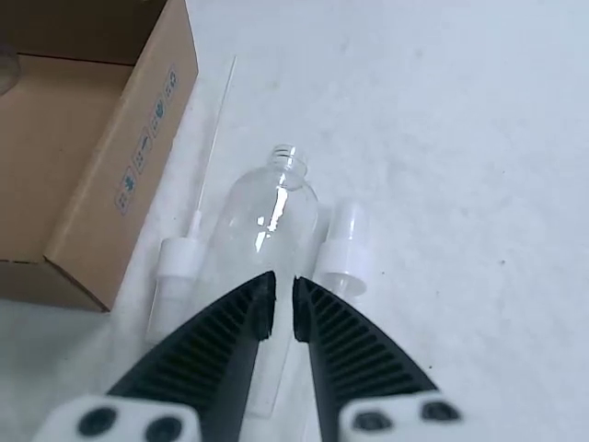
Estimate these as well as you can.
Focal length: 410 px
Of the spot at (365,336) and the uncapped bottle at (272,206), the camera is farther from the uncapped bottle at (272,206).
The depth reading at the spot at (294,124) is 252 millimeters.
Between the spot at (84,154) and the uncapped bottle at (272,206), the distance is 112 millimeters.
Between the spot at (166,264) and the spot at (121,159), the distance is 50 millimeters.
